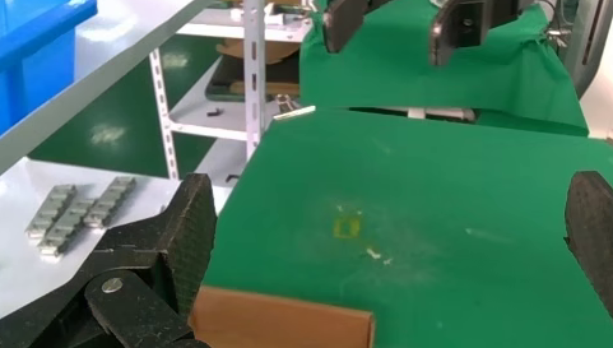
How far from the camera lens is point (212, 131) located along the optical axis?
1771 mm

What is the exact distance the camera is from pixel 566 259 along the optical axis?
2.104ft

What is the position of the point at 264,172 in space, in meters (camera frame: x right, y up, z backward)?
(-0.057, 0.002, -0.786)

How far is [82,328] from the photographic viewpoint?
0.353 feet

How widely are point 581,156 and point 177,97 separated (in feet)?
6.84

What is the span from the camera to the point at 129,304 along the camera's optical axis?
0.342ft

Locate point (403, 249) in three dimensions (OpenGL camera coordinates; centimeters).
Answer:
(11.6, -8.9, -65.7)

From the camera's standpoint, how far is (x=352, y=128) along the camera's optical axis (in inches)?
34.77

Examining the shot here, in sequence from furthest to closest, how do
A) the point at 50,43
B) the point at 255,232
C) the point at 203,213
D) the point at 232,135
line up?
the point at 232,135 → the point at 255,232 → the point at 50,43 → the point at 203,213

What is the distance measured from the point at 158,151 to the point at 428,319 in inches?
73.49

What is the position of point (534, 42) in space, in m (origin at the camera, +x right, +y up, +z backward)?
(0.554, 0.319, -1.294)

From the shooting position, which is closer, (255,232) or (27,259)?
(255,232)

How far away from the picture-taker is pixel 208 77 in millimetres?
2066

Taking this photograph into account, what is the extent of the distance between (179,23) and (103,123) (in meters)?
2.06

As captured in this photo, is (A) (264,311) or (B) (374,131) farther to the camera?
(B) (374,131)

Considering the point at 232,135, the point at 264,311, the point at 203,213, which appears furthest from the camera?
the point at 232,135

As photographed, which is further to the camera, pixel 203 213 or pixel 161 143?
pixel 161 143

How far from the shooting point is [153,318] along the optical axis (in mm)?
101

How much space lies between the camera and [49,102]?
0.37 m

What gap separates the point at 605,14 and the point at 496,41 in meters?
0.66

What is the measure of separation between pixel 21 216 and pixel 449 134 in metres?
0.68

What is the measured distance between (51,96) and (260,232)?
0.35 meters

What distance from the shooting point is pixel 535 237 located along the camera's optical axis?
26.43 inches
